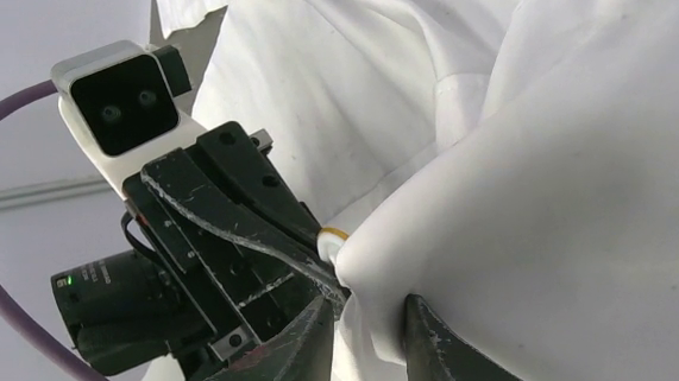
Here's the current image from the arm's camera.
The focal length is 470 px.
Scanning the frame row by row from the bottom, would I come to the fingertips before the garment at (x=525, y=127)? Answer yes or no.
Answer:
yes
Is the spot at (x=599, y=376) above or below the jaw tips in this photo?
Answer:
below
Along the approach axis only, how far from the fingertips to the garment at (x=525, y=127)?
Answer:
~3.5 centimetres
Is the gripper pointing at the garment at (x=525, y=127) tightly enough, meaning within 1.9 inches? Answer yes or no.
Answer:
no
